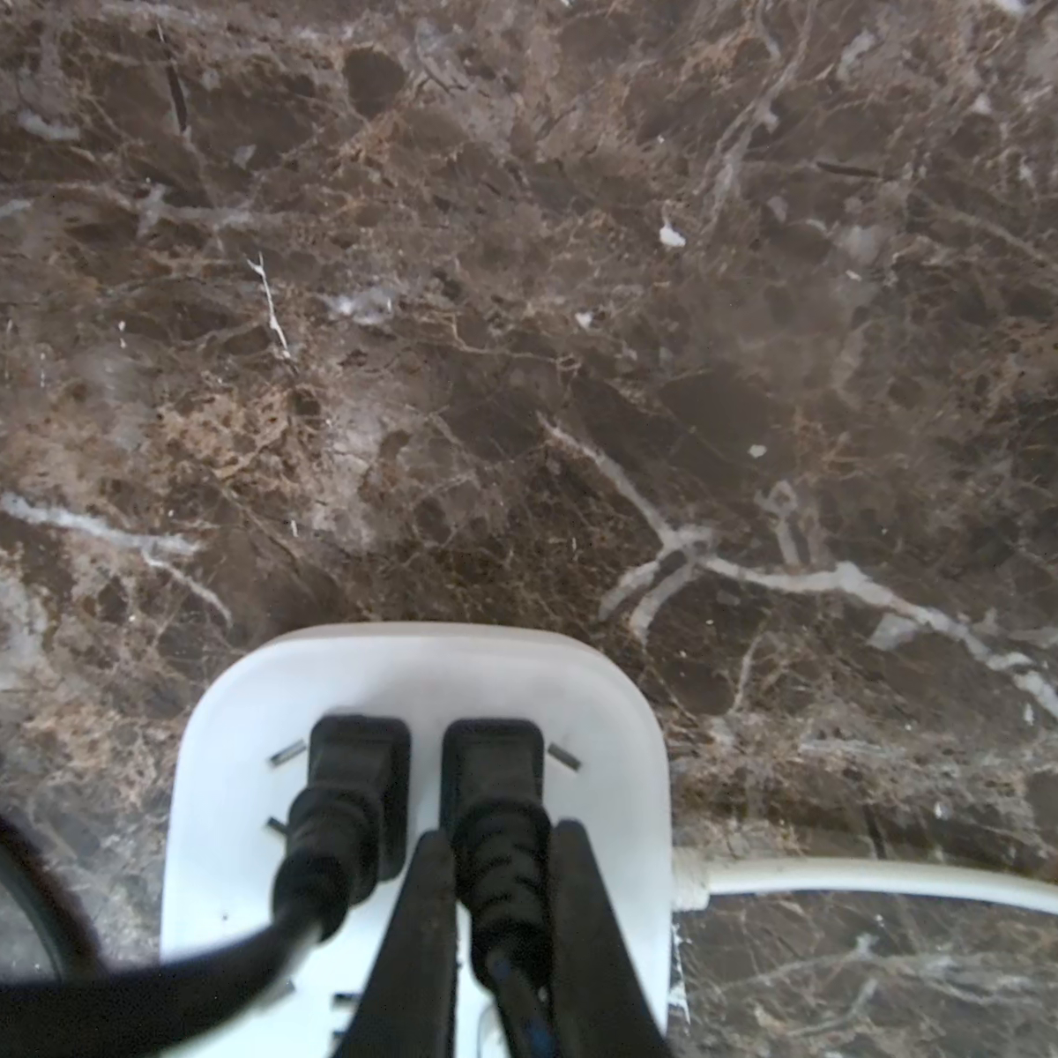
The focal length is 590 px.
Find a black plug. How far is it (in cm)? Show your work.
Pixel: (348, 817)
Edge pixels: (324, 939), (372, 717)
Apparent span = √((372 - 324)² + (939 - 717)²) = 227 px
Physical span ≈ 3.7 cm
Depth = focal length · physical span / apparent span = 590 · 3.7 / 227 = 9.6 cm
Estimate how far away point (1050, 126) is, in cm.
16.3
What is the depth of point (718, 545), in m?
0.15
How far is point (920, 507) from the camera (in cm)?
15.5
